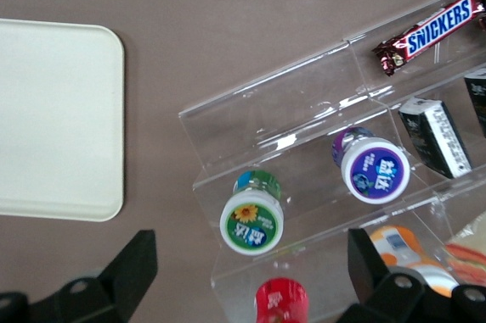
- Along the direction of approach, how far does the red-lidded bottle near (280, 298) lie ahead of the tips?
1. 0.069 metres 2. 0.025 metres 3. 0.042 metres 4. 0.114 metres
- 4
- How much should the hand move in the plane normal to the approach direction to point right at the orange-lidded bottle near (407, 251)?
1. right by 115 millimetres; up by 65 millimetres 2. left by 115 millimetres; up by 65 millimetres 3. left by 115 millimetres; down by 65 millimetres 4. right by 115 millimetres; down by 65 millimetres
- 4
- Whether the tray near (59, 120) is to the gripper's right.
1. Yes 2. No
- 2
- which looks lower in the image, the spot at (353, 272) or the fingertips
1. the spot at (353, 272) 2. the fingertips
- 1
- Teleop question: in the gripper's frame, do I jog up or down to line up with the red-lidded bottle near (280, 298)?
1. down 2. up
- 1
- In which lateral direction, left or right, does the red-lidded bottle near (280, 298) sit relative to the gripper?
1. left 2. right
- 2
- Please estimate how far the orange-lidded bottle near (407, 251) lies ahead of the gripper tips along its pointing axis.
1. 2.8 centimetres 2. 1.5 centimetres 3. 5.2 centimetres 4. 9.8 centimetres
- 4
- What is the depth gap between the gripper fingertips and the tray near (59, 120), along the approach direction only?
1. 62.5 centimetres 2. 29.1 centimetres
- 2
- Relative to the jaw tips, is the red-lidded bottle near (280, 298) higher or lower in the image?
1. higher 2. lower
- 2
